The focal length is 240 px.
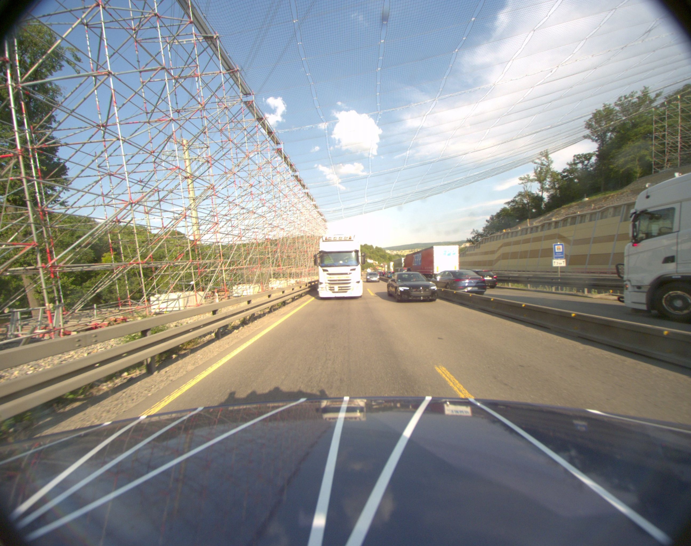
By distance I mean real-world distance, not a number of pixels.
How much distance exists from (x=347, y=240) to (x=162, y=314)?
32.8 ft

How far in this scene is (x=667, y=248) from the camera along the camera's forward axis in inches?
248

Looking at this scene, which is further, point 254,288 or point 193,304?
point 254,288

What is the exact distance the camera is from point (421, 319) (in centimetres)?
799

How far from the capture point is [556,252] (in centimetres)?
1420

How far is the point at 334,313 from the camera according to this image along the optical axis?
9.92 meters

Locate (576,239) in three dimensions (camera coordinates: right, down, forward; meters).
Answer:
(55.32, -8.60, 58.38)

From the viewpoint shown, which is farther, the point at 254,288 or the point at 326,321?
the point at 254,288

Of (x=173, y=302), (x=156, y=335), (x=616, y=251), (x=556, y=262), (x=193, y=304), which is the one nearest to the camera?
(x=156, y=335)

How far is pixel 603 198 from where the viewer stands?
66.5 metres

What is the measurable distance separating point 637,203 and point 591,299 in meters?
6.28

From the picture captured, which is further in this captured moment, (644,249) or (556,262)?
(556,262)

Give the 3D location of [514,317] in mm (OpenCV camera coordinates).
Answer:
(4897, 1214, 7077)

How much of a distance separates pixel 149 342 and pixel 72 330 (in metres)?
4.93

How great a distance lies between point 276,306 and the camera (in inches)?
374

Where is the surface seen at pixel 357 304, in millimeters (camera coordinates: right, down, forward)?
(540, 1438, 11943)

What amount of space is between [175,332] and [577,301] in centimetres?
1514

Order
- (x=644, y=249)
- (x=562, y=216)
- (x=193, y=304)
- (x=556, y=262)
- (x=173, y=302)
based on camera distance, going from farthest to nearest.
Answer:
(x=562, y=216), (x=556, y=262), (x=193, y=304), (x=173, y=302), (x=644, y=249)

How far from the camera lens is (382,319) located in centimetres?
828

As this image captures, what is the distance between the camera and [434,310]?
955cm

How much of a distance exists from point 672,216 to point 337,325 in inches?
372

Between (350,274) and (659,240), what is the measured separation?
36.7 ft

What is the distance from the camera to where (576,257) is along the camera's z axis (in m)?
57.9
